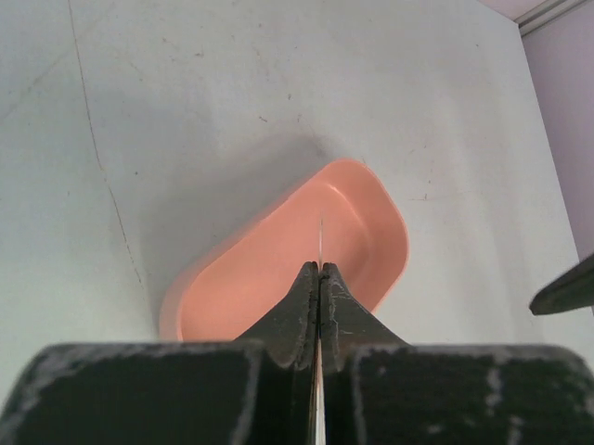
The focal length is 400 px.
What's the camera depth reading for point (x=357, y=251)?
329 millimeters
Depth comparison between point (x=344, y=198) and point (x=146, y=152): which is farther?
Point (x=344, y=198)
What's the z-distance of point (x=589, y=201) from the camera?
642 millimeters
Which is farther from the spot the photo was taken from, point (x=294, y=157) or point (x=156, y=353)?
Point (x=294, y=157)
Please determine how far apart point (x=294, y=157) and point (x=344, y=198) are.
54 millimeters
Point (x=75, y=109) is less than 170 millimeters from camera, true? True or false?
False
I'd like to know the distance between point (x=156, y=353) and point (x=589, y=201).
796 millimeters
